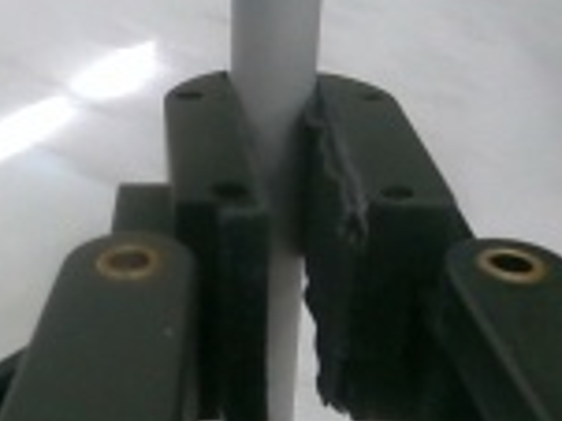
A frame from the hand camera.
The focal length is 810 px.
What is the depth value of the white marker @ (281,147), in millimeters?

109 millimeters

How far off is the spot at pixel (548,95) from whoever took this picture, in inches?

12.3 inches

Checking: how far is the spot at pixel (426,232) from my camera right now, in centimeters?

8.6 centimeters

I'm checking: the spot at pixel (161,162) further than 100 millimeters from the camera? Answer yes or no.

Yes

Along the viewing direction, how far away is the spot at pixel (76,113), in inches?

8.2 inches

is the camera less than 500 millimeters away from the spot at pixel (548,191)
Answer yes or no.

Yes

